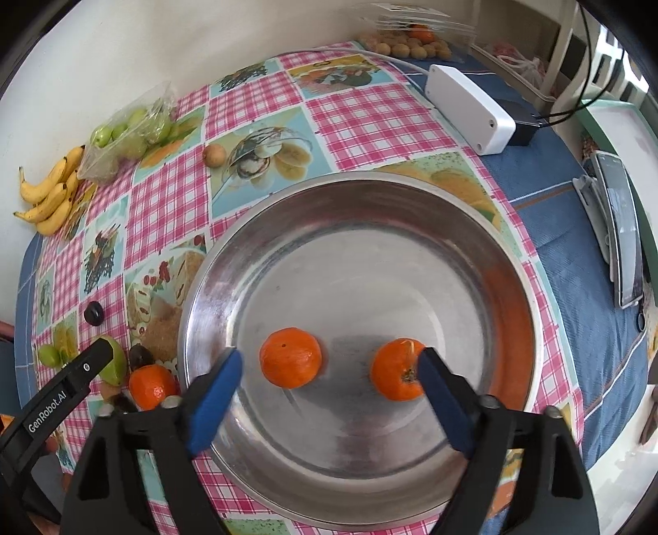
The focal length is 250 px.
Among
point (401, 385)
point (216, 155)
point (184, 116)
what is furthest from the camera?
point (184, 116)

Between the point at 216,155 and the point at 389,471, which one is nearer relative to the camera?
the point at 389,471

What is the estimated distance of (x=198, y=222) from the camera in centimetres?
20.6

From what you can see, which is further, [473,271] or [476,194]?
[476,194]

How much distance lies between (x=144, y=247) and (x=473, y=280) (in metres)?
0.300

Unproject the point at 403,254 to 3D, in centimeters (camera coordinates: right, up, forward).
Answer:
(5.3, 2.0, 17.0)

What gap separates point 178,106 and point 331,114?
0.292 metres

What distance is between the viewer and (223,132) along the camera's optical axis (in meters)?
0.237

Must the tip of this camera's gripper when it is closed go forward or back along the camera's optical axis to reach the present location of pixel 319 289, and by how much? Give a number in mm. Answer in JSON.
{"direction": "forward", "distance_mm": 45}

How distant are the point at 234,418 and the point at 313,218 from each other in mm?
152

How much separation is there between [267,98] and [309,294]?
256 mm

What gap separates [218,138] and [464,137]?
26.8 cm

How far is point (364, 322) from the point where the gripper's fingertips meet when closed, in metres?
0.043

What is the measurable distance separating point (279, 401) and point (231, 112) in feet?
1.057

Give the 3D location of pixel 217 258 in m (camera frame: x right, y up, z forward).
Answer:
(-0.074, 0.016, 0.157)

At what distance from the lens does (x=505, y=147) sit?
18.9 cm

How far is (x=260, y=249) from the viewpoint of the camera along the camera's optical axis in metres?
0.173

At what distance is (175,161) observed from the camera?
238 millimetres

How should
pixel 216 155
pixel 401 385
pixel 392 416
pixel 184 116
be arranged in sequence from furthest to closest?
1. pixel 184 116
2. pixel 216 155
3. pixel 392 416
4. pixel 401 385

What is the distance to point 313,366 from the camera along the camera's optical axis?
0.444ft

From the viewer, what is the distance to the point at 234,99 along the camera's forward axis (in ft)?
0.860

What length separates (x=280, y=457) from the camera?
0.142 m

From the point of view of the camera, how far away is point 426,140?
0.658 ft

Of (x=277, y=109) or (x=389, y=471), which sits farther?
(x=277, y=109)

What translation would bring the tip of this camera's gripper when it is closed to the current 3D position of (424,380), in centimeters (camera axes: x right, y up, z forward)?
(4.0, -0.5, -3.3)

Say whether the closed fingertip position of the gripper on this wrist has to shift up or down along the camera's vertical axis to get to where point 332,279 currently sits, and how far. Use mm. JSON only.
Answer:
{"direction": "up", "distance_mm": 39}

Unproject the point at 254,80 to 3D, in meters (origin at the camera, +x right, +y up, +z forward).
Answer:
(-0.108, 0.299, 0.273)
